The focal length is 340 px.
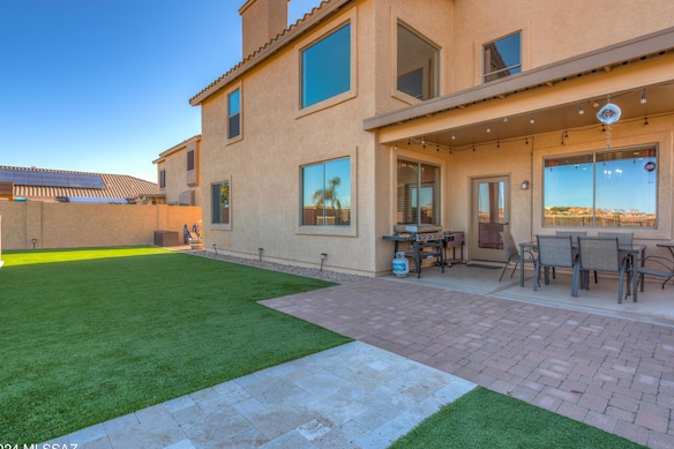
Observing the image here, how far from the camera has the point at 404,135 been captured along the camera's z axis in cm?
739

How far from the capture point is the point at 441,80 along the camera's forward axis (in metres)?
9.45

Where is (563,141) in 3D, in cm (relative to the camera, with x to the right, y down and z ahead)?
(527, -193, 786)

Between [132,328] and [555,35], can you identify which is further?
[555,35]

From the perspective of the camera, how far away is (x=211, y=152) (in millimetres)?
14282

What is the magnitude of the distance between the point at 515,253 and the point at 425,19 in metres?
6.40

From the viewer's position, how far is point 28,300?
19.0 ft

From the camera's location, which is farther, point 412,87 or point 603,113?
point 412,87

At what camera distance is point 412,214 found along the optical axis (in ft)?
28.6

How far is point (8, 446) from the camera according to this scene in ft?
6.87

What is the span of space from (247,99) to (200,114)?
14.2 ft

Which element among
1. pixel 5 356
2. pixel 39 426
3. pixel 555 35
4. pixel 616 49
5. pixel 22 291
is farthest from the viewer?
pixel 555 35

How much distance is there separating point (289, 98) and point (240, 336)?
26.0ft

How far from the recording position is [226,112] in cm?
1340

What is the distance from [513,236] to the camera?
8759 mm

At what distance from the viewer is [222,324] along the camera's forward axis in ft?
14.7

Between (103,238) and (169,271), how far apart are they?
1094 cm

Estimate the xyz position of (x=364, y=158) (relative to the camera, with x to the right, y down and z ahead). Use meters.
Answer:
(0.64, -1.52, 7.96)

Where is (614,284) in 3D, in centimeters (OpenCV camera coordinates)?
(550, 119, 666)

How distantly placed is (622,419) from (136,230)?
66.1ft

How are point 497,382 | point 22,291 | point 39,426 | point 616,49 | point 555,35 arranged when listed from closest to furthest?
point 39,426, point 497,382, point 616,49, point 22,291, point 555,35

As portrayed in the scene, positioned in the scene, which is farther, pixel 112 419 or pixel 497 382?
pixel 497 382

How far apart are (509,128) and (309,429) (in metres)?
7.39
